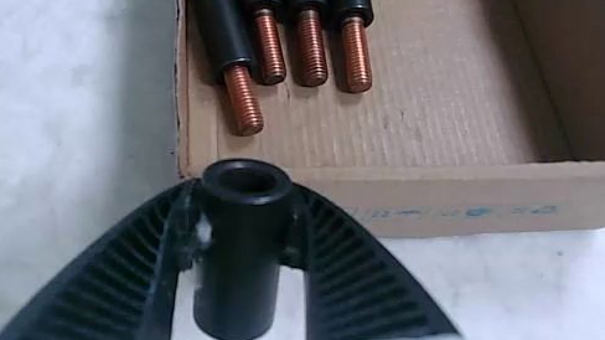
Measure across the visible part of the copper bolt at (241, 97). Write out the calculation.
Physical size ≈ 2.7 cm
Opposite edges: (232, 66), (253, 133)
Apparent size = √((253 − 232)² + (133 − 66)²) = 70 px
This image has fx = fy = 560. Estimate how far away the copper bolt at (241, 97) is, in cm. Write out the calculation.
Depth = focal length × physical size ÷ apparent size = 560 × 2.7 ÷ 70 = 21.6 cm
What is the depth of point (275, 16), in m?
0.227
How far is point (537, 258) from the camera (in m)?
0.192
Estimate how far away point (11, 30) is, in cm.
22.4
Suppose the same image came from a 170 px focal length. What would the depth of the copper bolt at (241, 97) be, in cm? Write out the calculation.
Depth = focal length × physical size ÷ apparent size = 170 × 2.7 ÷ 70 = 6.6 cm
